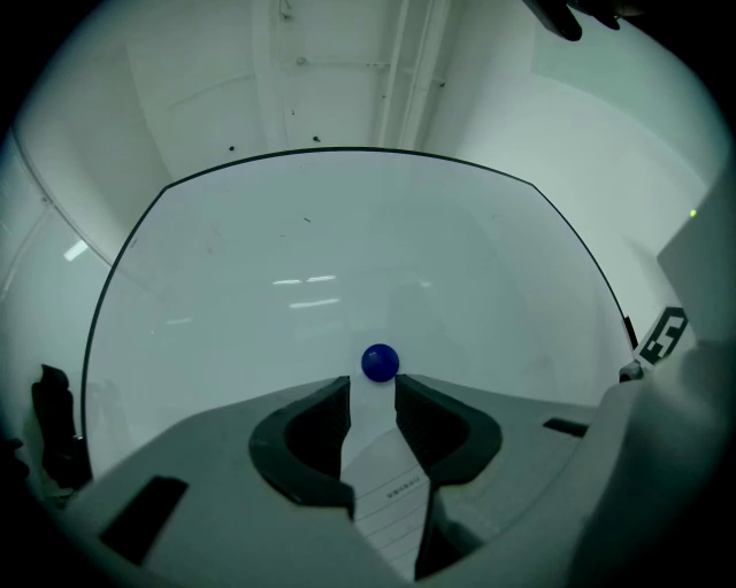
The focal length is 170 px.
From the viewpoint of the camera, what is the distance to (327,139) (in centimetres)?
158.0

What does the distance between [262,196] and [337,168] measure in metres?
0.14

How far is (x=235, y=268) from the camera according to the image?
15.9cm

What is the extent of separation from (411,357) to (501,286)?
0.15 metres

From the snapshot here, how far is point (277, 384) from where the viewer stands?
0.12m

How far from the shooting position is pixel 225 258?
0.16 metres

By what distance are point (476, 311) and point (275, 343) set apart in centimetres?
19.3

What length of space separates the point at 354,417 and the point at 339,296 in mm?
100

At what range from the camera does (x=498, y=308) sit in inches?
6.62

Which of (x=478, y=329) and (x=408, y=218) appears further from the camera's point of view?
(x=408, y=218)

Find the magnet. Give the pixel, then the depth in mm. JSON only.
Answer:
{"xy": [380, 362], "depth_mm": 122}

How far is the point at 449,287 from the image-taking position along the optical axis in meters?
0.17

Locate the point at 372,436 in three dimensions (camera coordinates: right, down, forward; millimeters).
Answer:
(2, 105, 104)

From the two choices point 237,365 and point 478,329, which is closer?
point 237,365

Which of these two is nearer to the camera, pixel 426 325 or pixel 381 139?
pixel 426 325

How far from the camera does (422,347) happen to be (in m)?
0.14

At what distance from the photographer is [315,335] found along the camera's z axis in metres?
0.14

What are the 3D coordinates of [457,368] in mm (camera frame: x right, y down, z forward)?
(76, 65, 134)

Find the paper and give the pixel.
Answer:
(384, 498)
